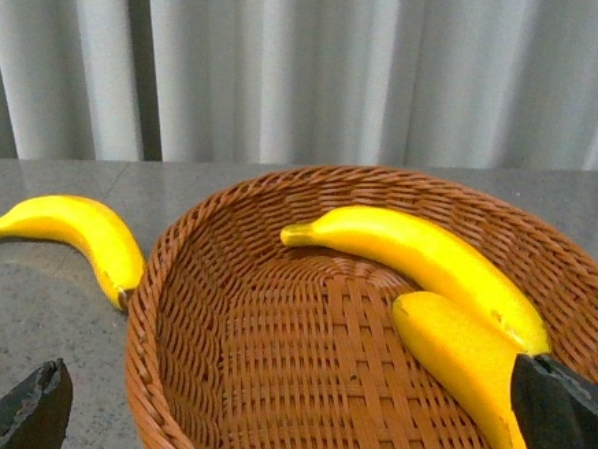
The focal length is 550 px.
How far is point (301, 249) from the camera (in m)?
0.42
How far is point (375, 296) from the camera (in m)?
0.38
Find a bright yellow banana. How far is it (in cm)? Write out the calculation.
Location: (413, 245)
Edges: (322, 217), (536, 312)
Span in the image = sqrt((536 - 322)^2 + (312 - 217)^2) = 234 px
Real span: about 15.4 cm
Depth = focal length * real span / span in the image = 550 * 15.4 / 234 = 36.2 cm
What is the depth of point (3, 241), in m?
0.47
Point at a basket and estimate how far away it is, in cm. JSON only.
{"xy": [307, 440], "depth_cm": 27.2}
